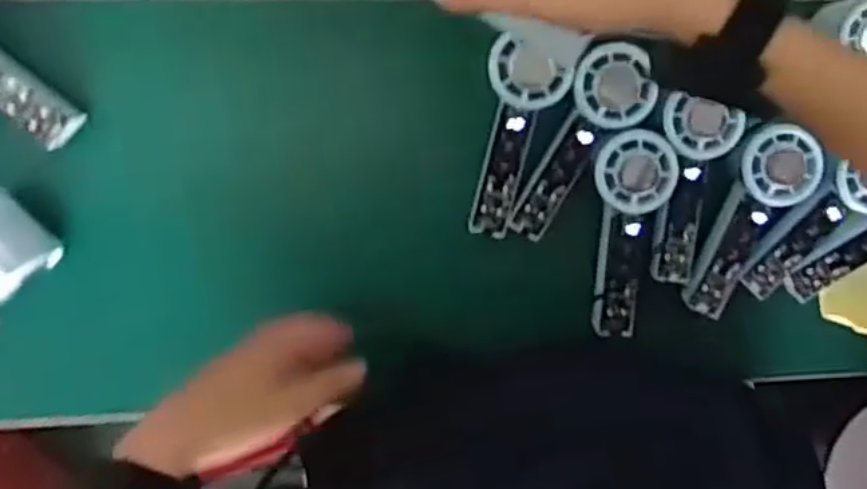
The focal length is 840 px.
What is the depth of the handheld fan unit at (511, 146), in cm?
58.6
